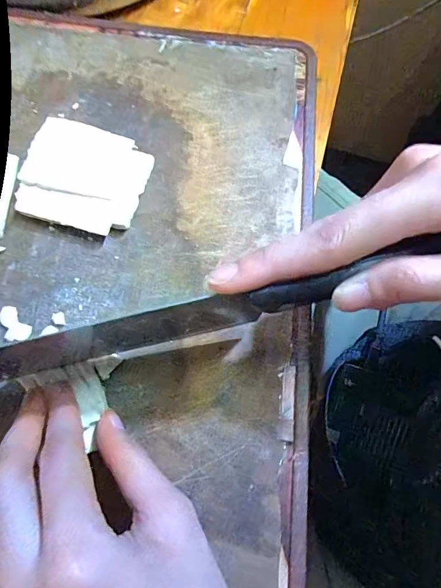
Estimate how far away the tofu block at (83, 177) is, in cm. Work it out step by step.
Opposite edges: (23, 161), (139, 199)
True size ≈ 7.1 cm
Apparent size = √((139 − 23)² + (199 − 161)²) = 122 px
Focal length ≈ 400 px
Depth = focal length × true size / apparent size = 400 × 7.1 / 122 = 23.3 cm
